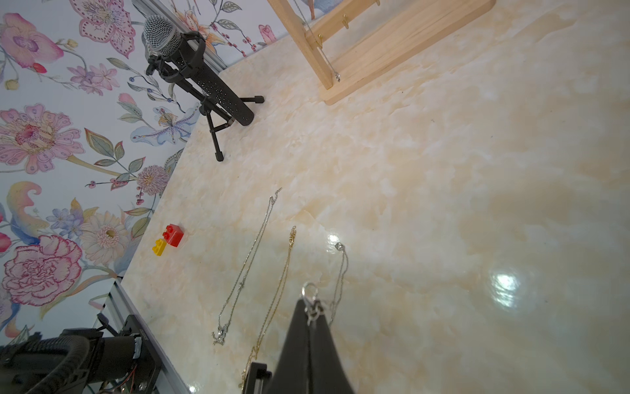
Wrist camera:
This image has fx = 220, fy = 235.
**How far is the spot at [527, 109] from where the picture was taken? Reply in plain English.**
I'd estimate 8.1 in.

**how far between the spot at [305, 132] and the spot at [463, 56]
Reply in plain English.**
Around 9.2 in, point to point.

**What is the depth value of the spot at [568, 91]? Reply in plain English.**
Approximately 7.6 in.

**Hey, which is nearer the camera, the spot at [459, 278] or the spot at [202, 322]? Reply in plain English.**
I'd say the spot at [459, 278].

